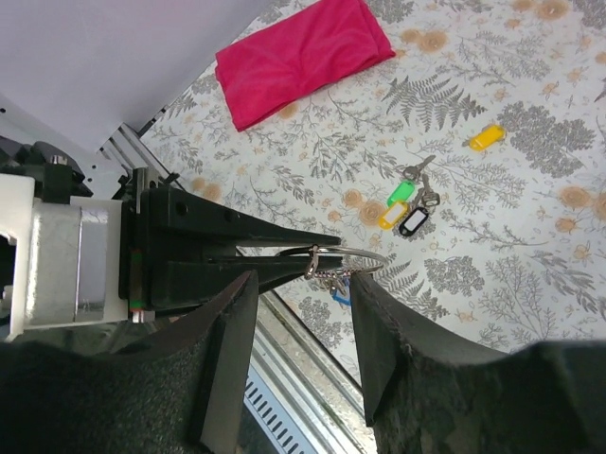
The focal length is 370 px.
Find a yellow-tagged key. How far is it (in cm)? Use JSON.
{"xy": [394, 213], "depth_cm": 52.3}
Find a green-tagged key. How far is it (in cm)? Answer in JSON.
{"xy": [404, 189], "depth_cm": 53.1}
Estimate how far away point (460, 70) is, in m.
0.569
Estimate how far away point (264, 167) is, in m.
0.635
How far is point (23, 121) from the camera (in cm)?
42.6
